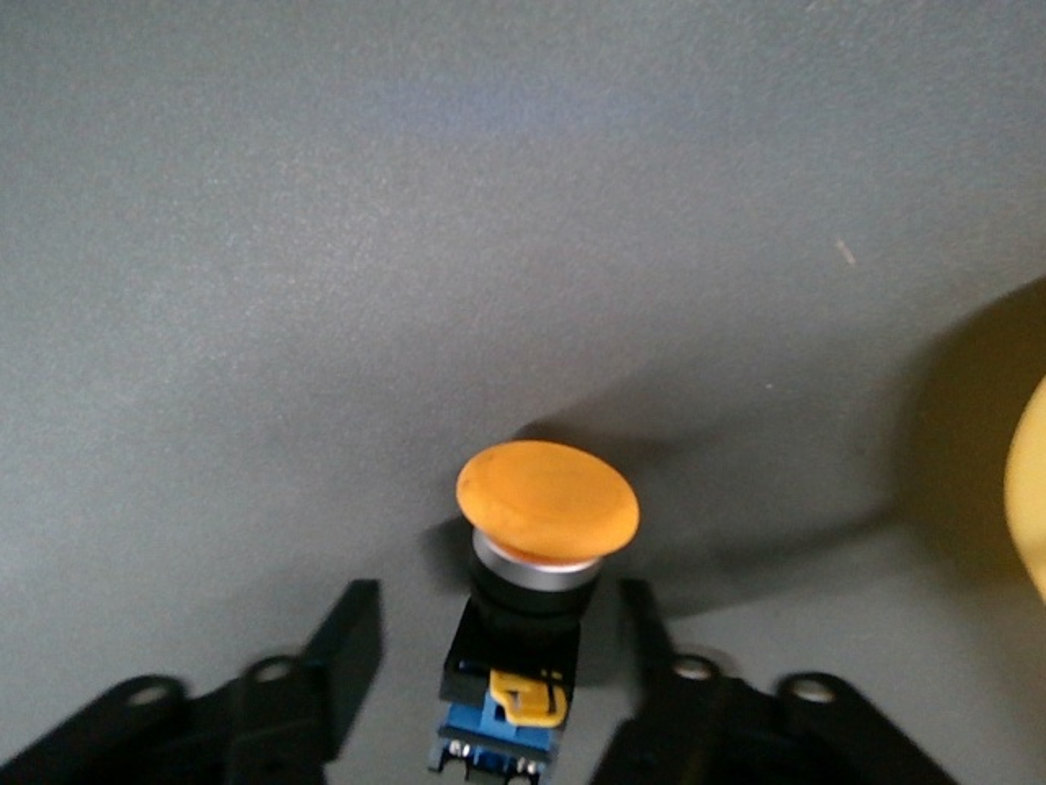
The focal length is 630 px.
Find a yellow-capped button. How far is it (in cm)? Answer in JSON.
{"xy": [546, 499], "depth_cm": 12.7}
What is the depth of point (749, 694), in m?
0.113
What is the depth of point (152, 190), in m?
0.141
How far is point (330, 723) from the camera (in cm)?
12.1
